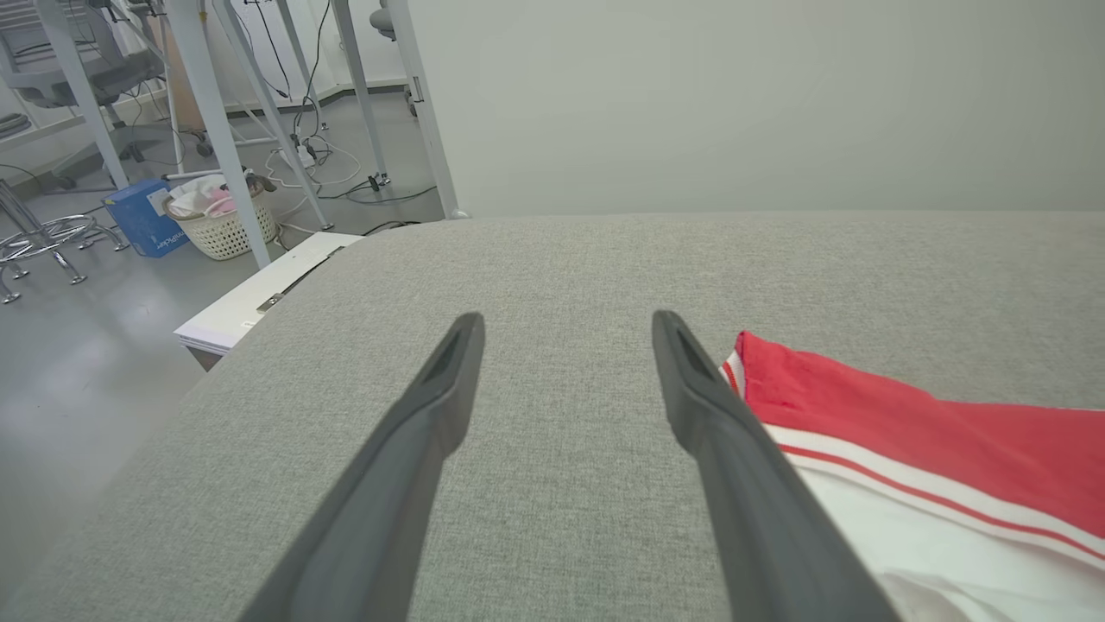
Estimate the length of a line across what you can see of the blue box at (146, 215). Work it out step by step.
True span ≈ 22.5 cm
Edges: (131, 185), (165, 253)
Span in pixels = √((165 − 131)² + (253 − 185)²) = 76 px
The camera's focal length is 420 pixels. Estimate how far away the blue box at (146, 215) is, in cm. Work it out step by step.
Depth = focal length × true span / span in pixels = 420 × 22.5 / 76 = 124.3 cm
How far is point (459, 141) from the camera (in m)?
0.657
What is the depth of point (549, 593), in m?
0.166
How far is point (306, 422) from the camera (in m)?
0.249
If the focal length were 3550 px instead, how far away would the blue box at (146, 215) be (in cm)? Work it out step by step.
Depth = focal length × true span / span in pixels = 3550 × 22.5 / 76 = 1051.0 cm
